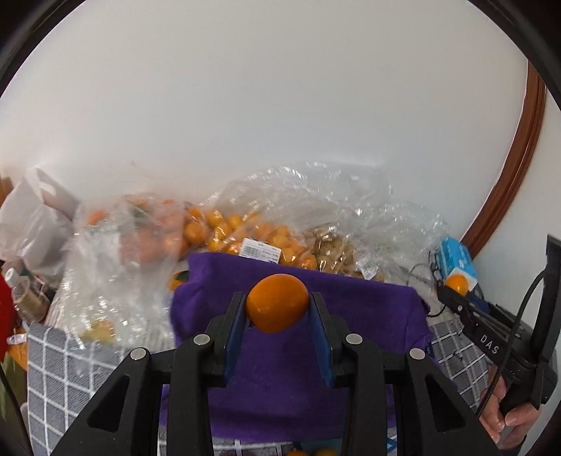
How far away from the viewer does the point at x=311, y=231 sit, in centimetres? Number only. 34.8
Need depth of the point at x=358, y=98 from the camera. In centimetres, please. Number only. 26.5
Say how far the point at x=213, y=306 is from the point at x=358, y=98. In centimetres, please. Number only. 36.3
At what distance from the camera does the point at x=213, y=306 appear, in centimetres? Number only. 23.6
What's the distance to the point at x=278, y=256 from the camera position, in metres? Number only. 0.301
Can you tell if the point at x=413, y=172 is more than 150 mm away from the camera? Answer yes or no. Yes.
